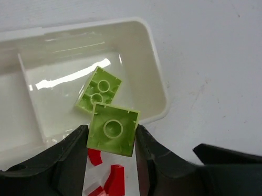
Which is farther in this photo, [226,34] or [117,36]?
[226,34]

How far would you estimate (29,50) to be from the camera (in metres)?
0.177

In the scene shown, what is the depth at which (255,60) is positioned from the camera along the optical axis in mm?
336

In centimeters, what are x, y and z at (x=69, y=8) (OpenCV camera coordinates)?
(-6.9, -10.1, 23.3)

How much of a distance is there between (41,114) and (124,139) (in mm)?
114

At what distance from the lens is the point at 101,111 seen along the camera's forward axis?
0.443ft

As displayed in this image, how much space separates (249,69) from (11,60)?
32.9 centimetres

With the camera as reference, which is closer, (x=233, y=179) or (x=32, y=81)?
(x=233, y=179)

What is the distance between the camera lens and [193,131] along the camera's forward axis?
27.9 centimetres

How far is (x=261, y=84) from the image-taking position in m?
0.337

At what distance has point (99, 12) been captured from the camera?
0.246 meters

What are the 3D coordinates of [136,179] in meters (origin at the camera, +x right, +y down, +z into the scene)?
(0.007, 0.098, 0.242)

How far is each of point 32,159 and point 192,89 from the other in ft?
0.794

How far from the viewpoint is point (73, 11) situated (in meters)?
0.234

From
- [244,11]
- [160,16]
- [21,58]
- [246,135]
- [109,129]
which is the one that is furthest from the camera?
[244,11]

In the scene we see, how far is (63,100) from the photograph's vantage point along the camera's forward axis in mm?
217

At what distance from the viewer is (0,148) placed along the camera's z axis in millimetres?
190

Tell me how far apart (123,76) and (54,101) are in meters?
0.085

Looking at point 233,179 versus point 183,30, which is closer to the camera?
point 233,179

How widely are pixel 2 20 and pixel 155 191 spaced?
22.6 cm

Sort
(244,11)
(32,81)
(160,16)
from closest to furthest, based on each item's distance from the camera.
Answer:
(32,81) < (160,16) < (244,11)

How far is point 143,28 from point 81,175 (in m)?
0.145

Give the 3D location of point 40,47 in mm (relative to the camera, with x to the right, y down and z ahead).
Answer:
(-80, -44, 181)
